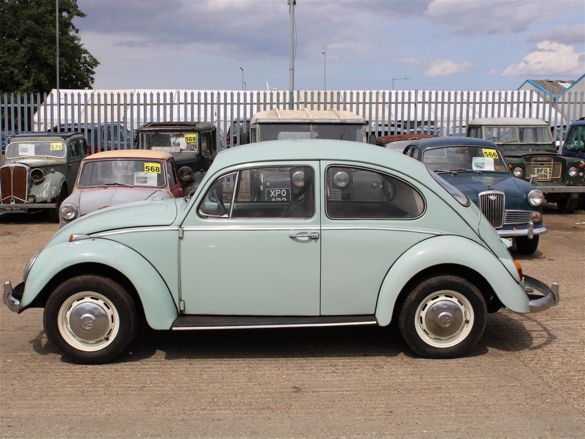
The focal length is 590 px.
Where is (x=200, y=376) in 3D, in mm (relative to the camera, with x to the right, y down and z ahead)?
(-695, 1188, 4512)

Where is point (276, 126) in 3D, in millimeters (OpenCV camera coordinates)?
(-252, -1497, 9547)

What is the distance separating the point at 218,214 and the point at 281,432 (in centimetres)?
178

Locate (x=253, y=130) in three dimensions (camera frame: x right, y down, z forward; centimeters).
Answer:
(-66, -150, 996)

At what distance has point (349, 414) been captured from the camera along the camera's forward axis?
388cm

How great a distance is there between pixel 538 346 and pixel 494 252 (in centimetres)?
106

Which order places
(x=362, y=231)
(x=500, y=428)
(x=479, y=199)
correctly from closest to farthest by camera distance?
1. (x=500, y=428)
2. (x=362, y=231)
3. (x=479, y=199)

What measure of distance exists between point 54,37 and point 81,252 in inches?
1585

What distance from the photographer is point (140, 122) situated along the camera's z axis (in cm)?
2056

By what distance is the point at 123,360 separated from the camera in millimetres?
4785

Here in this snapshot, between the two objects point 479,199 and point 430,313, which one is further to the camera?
point 479,199

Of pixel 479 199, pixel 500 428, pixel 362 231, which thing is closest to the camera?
pixel 500 428

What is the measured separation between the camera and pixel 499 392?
421 centimetres

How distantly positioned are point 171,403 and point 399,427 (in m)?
1.53

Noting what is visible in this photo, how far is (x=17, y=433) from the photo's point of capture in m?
3.63

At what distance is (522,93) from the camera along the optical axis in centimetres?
2347

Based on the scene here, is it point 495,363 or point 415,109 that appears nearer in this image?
point 495,363

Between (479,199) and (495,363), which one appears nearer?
(495,363)

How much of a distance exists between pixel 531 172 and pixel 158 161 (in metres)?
8.08

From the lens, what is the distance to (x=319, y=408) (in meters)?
3.97

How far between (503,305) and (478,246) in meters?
0.52

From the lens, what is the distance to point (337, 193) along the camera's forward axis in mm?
4746

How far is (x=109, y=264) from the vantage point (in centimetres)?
454
